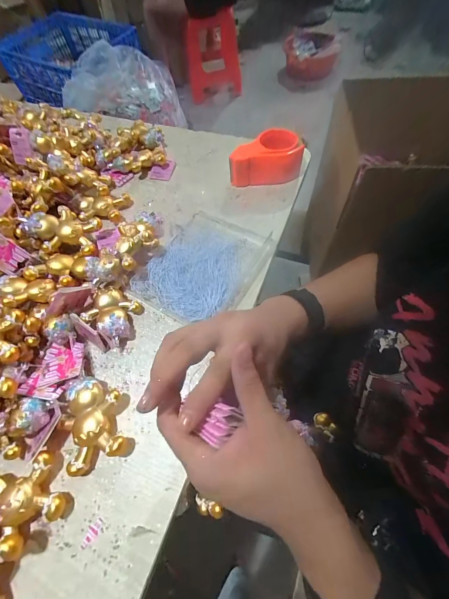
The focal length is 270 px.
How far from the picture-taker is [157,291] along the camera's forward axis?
43.2cm

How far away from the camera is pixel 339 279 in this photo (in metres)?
0.38

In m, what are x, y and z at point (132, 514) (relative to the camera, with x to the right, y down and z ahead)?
(-0.105, 0.245, 0.305)

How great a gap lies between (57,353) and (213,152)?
517 mm

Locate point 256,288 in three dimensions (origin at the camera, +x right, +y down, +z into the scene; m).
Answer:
(0.051, -0.018, 0.435)

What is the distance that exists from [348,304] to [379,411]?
0.14 m

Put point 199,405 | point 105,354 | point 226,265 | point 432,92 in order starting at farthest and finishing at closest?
point 432,92 > point 226,265 > point 105,354 > point 199,405

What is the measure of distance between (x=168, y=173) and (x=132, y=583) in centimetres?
65.7

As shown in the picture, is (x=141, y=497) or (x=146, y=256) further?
(x=146, y=256)

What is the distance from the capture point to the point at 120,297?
1.405 feet

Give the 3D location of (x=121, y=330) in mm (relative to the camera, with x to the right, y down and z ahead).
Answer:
(-151, 45, 392)

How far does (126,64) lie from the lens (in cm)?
130.5

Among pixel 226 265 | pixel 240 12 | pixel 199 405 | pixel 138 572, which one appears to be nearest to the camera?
pixel 199 405

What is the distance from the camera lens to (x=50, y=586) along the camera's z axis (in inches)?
11.04

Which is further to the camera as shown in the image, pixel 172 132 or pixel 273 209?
pixel 172 132

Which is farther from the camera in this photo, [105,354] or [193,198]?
[193,198]

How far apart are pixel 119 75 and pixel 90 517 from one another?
1754 mm

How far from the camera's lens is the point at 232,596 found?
15.06 inches

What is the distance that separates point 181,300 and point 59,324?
0.18m

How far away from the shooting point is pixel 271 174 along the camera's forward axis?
0.54 meters

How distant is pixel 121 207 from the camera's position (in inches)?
21.35

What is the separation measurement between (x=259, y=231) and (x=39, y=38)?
2.32 metres

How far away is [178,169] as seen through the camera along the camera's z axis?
601 millimetres
